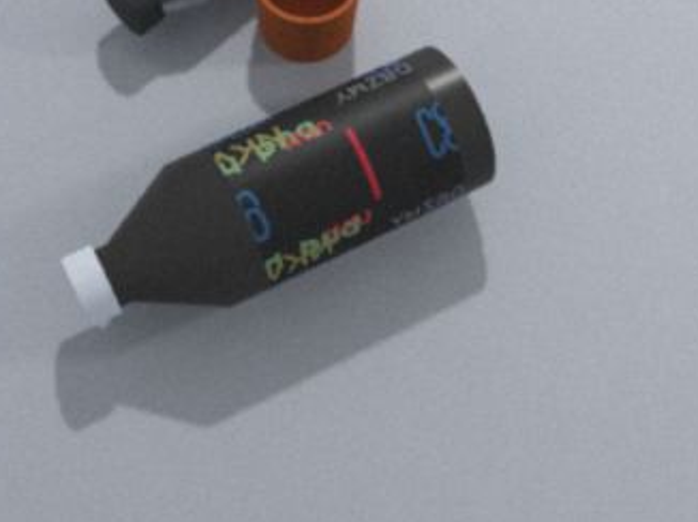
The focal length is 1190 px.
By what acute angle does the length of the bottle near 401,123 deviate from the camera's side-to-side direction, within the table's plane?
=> 28°
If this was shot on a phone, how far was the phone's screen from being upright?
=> 71°
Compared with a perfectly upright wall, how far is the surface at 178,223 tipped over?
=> 61°
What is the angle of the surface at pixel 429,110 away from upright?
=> 82°
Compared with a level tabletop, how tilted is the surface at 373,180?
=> 37°
